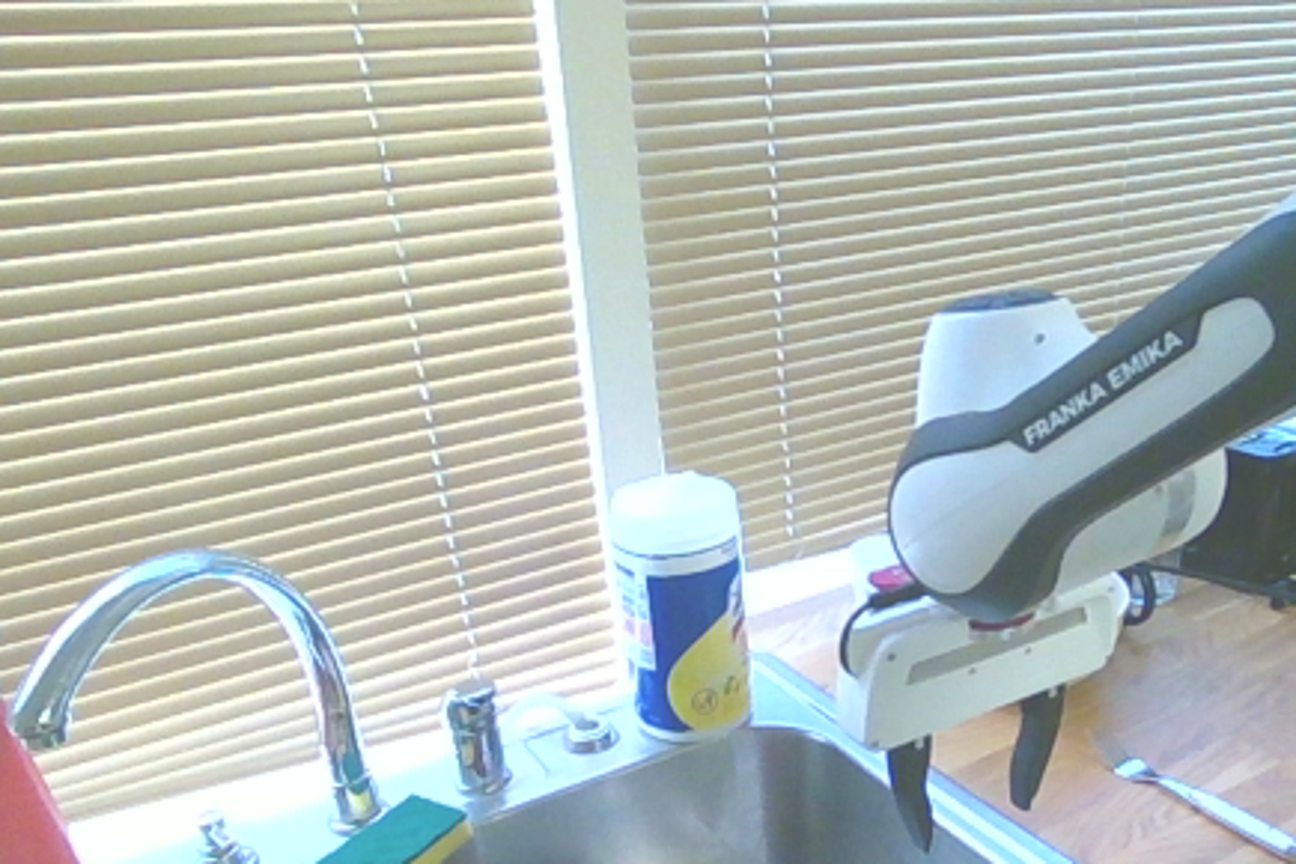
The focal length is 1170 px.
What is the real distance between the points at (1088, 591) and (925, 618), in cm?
11.4
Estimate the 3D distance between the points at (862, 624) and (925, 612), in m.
0.044
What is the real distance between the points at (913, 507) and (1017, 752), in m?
0.308
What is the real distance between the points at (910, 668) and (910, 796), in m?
0.104
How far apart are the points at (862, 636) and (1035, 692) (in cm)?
15.2
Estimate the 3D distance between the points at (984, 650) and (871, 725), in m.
0.088
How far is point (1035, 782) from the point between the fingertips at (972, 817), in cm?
4.8
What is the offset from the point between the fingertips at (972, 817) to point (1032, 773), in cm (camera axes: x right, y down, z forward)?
3.9, -3.0, -0.3
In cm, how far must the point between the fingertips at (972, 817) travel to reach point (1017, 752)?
5.4
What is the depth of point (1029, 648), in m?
0.730
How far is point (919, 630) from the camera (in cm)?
68.0
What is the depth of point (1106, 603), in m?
0.744
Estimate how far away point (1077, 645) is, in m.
0.750
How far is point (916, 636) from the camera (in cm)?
68.0
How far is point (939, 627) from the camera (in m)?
0.687
